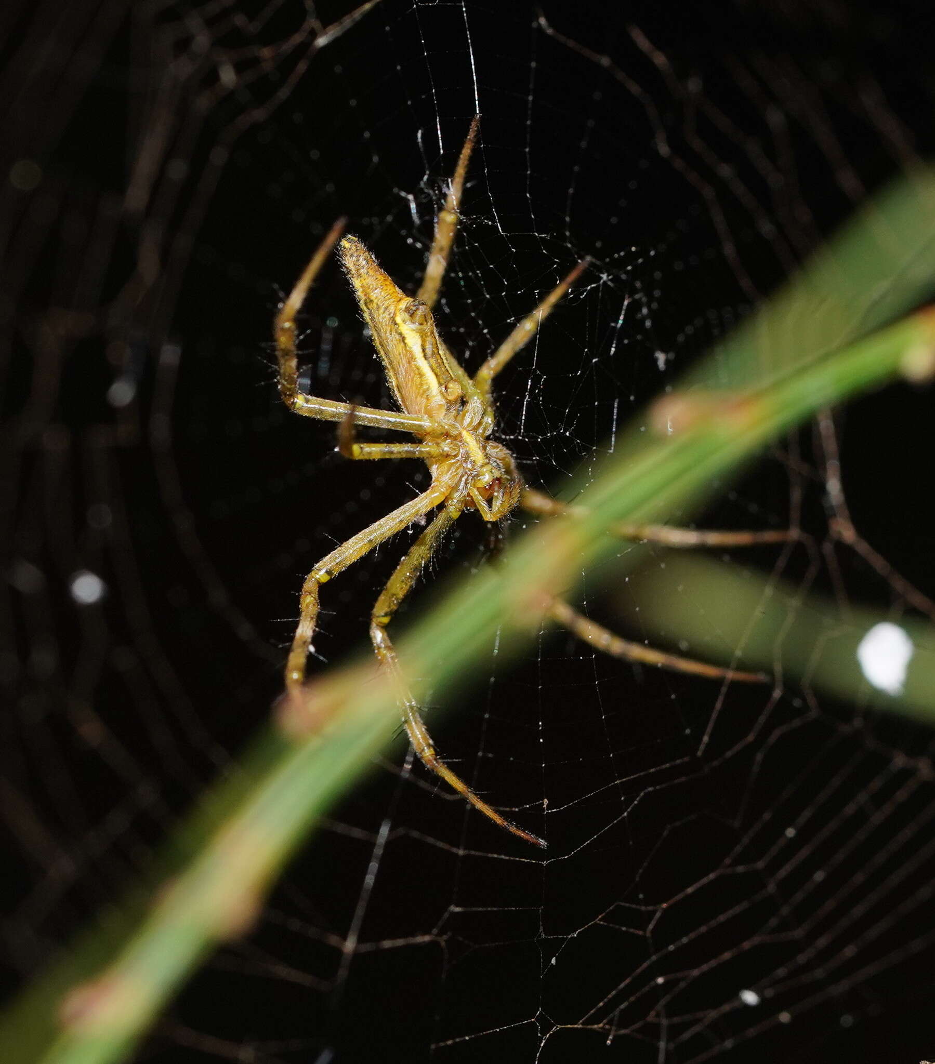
**The spider seen at 444,451: more than 0.08 m from the lens or not?**
No.

**Looking at this photo, what's the depth of the spot at 921,743? Tell me briefly.**
The spot at 921,743 is at a depth of 0.052 m.

**Distance between the spot at 799,675 and the spider seen at 444,451 please
Answer in a sentence.**
The 3D distance between the spot at 799,675 and the spider seen at 444,451 comes to 0.016 m.

**Tell me the distance from the camera to the spot at 799,675. Answer in a sentence.**
From the viewpoint of this photo, the spot at 799,675 is 0.052 m away.

**Camera-to-spot at 284,208 range? Answer in a sentence.**
The spot at 284,208 has a depth from the camera of 0.060 m.

**The spot at 412,810 to the spot at 284,208, how far? Answer in a sentence.**
Measured in 3D, the distance from the spot at 412,810 to the spot at 284,208 is 0.027 m.

